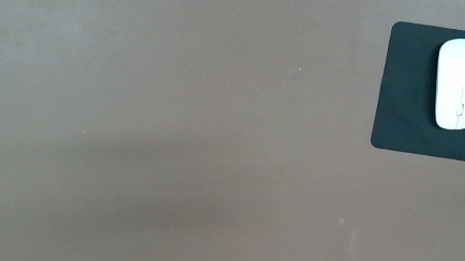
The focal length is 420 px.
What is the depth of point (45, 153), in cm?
58.1
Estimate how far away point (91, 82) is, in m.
0.556
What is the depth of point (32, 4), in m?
0.539
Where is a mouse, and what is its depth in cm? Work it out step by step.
Position in the image: (460, 81)
Endpoints: (460, 39), (460, 128)
Size in pixels = 128 − 39 = 89 px
True size ≈ 11.0 cm
Depth = focal length × true size / size in pixels = 420 × 11.0 / 89 = 51.9 cm
